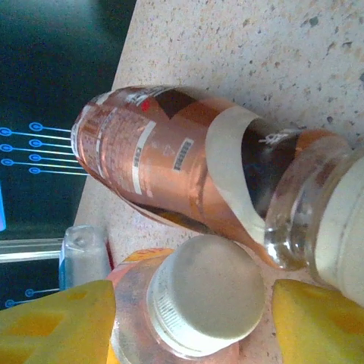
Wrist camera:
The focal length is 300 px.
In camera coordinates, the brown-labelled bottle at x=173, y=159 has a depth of 0.093 meters.
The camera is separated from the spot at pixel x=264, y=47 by 0.123 meters.
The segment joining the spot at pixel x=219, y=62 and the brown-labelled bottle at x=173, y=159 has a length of 0.086 meters.
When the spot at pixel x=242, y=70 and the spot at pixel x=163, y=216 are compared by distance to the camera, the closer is the spot at pixel x=163, y=216.
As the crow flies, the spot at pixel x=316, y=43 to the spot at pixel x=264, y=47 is 0.028 meters.
